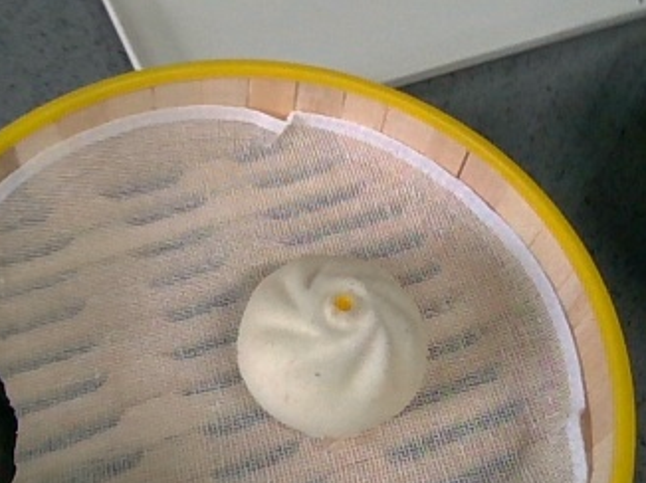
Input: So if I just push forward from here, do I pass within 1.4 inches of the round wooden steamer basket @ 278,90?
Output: yep
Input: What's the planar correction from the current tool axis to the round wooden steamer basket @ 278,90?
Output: Left 0.004 meters; down 0.024 meters.
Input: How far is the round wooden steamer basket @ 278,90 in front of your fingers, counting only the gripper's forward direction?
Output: About 0.195 meters.
